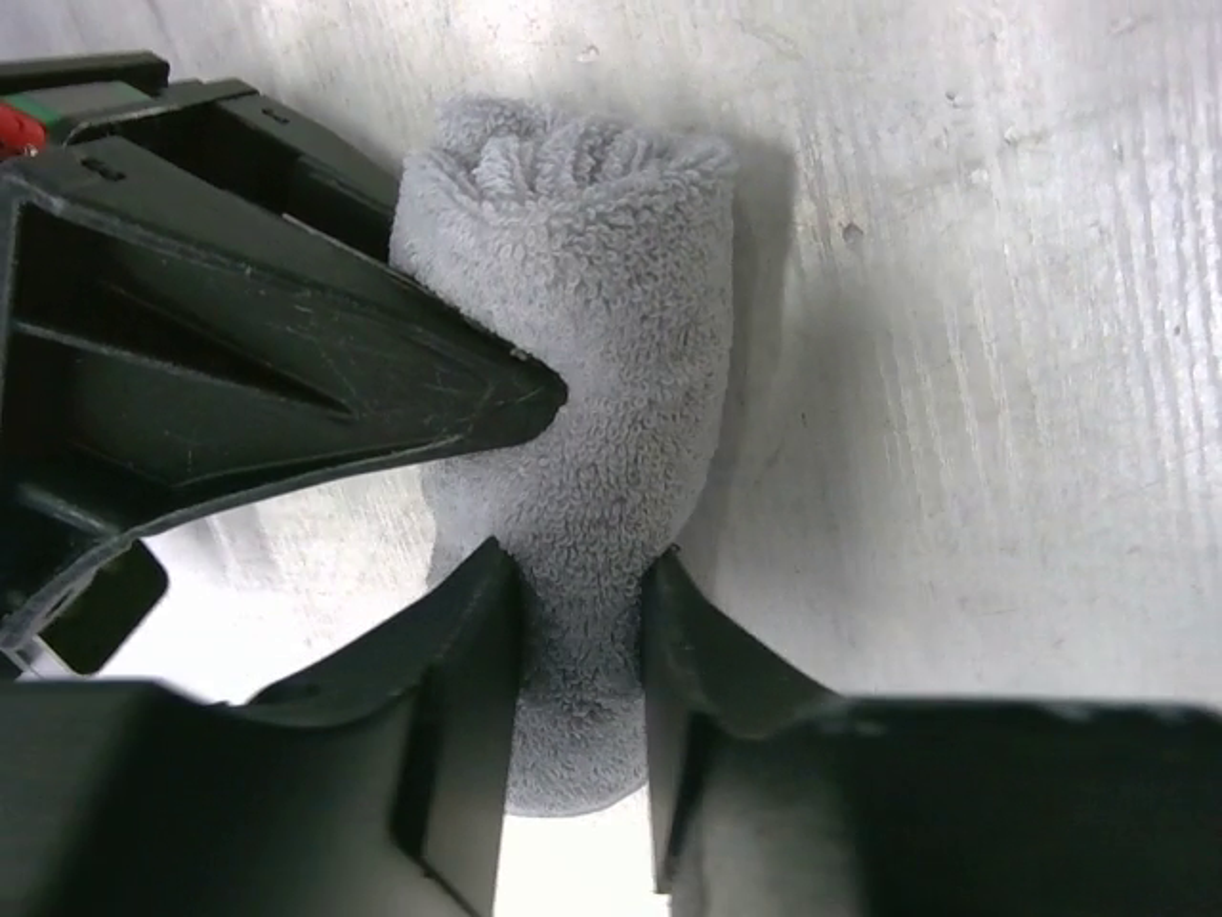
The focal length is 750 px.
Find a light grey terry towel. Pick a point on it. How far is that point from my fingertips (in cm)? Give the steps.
Where the fingertips would meet: pixel (581, 553), depth ≈ 14.9 cm
Light grey terry towel: pixel (575, 230), depth ≈ 11.2 cm
Ahead = object depth - fingertip depth = 11.2 - 14.9 = -3.7 cm
Right of the fingertips ≈ 0.0 cm
Down from the fingertips ≈ -5.2 cm
Straight-line distance = √(ahead² + right² + down²) = √((-3.7)² + 0.0² + (-5.2)²) = 6.4 cm
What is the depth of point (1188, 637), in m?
0.129
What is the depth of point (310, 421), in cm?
12.6
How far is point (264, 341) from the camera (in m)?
0.118
